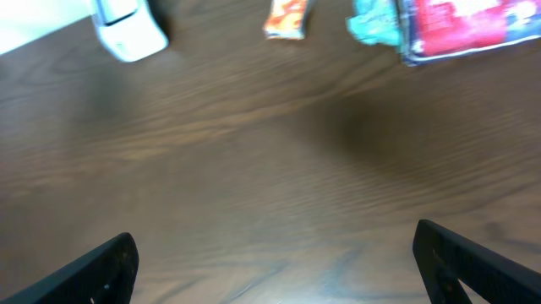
What forward distance along the gripper's axis separates the fingertips from the pale teal packet at x=373, y=26?
11.5 in
The small orange packet at x=284, y=24 closer than 10 in to the fingertips?
no
For the fingers to point straight at the pale teal packet at x=373, y=26, how much horizontal and vertical travel is needed?
4.9 in right and 2.8 in up
